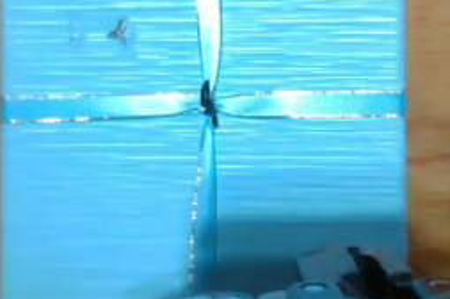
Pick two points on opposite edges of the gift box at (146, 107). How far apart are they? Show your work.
Actual size ≈ 14.8 cm
Opposite edges: (0, 107), (404, 107)
Size in the image = 404 − 0 = 404 px
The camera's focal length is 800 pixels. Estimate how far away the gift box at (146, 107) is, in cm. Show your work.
Distance = focal length × actual size / size in the image = 800 × 14.8 / 404 = 29.3 cm
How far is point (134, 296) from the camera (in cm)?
29.5
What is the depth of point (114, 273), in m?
0.29
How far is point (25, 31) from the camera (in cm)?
29.6
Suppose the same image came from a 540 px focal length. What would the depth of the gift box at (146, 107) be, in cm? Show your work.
Distance = focal length × actual size / size in the image = 540 × 14.8 / 404 = 19.8 cm
